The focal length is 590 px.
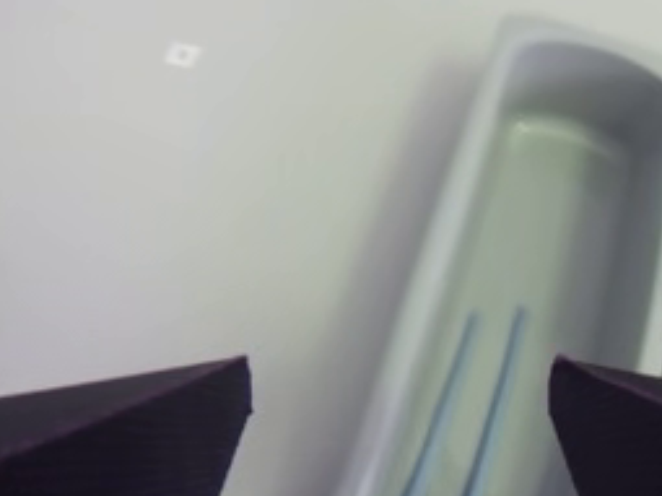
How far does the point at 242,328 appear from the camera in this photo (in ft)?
0.830

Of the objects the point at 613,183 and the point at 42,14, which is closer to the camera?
the point at 613,183

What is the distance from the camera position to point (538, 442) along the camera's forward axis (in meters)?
0.218

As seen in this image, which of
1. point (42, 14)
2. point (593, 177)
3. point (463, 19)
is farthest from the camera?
point (42, 14)

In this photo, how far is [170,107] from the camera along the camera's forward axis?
30.4cm

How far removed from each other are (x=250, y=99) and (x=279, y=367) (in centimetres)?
14.0

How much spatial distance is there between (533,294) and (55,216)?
0.780 feet

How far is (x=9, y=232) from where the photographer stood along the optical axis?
0.286 metres

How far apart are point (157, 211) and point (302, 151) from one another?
0.077 meters

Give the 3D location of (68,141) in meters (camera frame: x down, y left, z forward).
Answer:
(-0.057, 0.148, 0.304)

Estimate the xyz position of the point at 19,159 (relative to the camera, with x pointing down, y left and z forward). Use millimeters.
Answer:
(-48, 181, 304)

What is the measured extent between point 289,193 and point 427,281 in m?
0.103

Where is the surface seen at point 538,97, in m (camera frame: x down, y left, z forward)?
(-0.070, -0.096, 0.257)

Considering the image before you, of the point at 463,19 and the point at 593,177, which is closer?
the point at 593,177

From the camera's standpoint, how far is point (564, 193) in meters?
0.258

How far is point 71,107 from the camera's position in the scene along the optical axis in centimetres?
31.3

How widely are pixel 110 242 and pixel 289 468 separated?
0.137 m

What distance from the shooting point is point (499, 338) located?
237 mm

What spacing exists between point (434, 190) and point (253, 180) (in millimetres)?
86

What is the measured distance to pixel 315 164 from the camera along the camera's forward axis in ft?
0.920

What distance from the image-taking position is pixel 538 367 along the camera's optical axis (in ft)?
0.755

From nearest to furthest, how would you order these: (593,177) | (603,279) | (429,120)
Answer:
(603,279) < (593,177) < (429,120)

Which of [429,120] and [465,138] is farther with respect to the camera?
[429,120]
